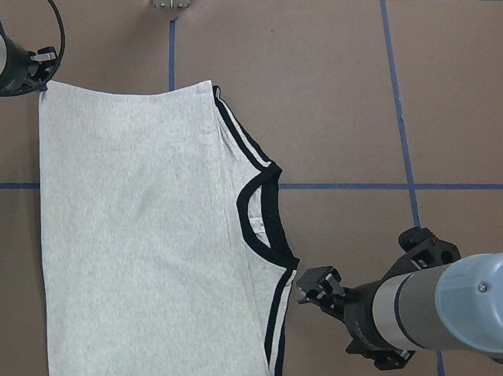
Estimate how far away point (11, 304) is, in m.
0.826
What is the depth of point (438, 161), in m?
0.926
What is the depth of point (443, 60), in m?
0.989
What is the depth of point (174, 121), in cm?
92.8
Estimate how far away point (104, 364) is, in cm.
78.3
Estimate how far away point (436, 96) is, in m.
0.974
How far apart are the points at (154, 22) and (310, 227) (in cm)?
49.3
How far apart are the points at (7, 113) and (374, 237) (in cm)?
65.5
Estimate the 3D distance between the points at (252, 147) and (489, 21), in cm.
54.1
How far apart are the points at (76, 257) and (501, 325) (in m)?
0.600
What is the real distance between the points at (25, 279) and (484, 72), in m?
0.886
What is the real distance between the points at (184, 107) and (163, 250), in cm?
26.1
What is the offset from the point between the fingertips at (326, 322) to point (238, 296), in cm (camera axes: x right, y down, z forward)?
-10.7, -2.5, 10.3
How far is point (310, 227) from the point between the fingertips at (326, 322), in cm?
20.5
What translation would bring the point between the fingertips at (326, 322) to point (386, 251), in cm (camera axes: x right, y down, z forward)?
13.1, -9.3, 14.0
